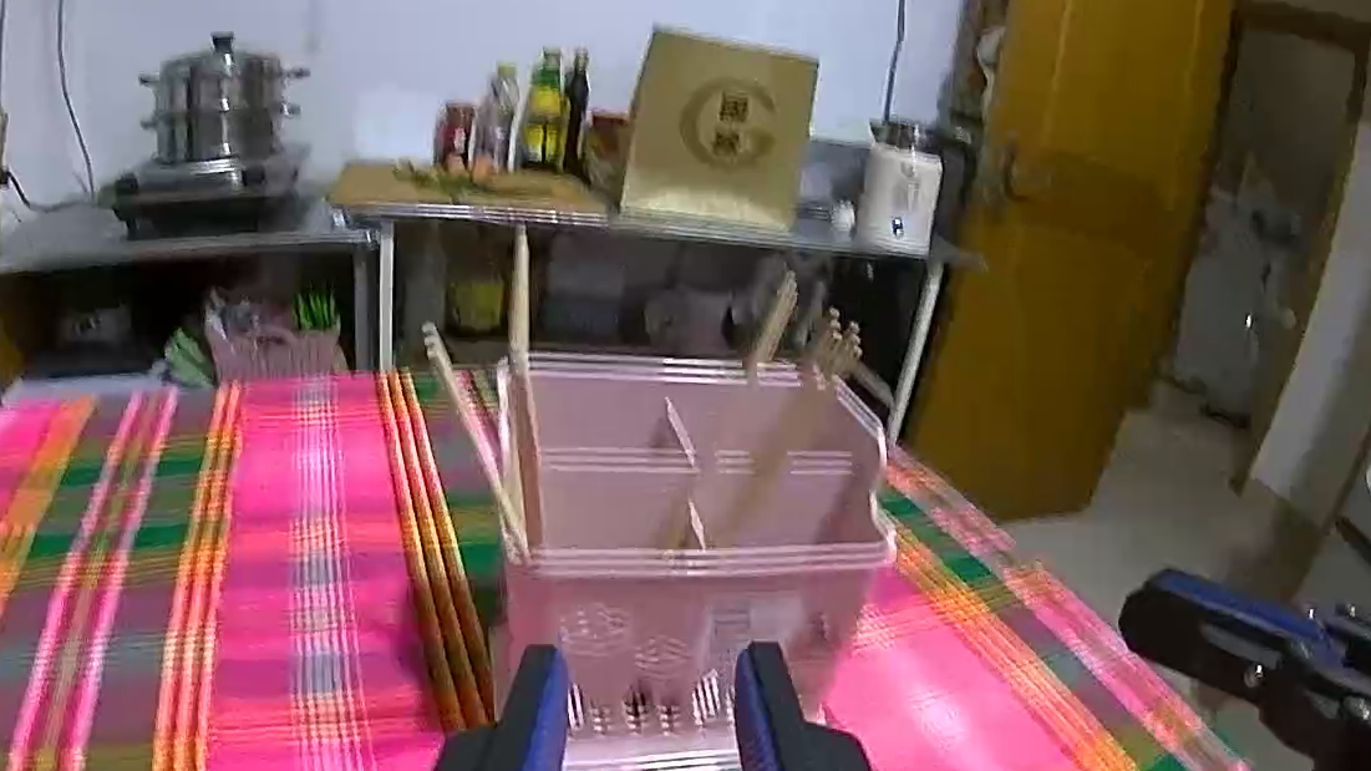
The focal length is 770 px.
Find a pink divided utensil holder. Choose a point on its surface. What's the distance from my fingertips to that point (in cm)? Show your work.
Where the fingertips would meet: pixel (644, 669), depth ≈ 13.1 cm
Pink divided utensil holder: pixel (646, 622), depth ≈ 26.6 cm
Ahead = object depth - fingertip depth = 26.6 - 13.1 = 13.5 cm
Right of the fingertips ≈ 0.1 cm
Down from the fingertips ≈ 1.9 cm
Total distance = √(ahead² + right² + down²) = √(13.5² + 0.1² + 1.9²) = 13.6 cm
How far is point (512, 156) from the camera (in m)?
1.441
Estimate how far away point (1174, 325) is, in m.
2.934
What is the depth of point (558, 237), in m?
1.472
